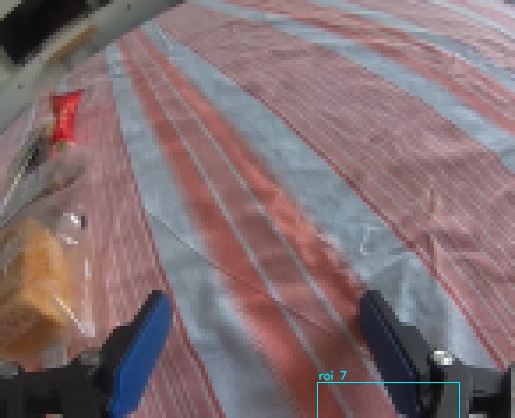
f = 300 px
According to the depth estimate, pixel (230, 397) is 11.2 centimetres from the camera.
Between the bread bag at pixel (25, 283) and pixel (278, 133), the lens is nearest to the bread bag at pixel (25, 283).
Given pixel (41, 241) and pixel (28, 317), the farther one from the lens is pixel (41, 241).
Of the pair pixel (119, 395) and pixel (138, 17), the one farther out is pixel (138, 17).
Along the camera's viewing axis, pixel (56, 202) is 17.7 centimetres out.
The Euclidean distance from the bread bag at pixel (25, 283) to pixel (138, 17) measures 286.6 centimetres.
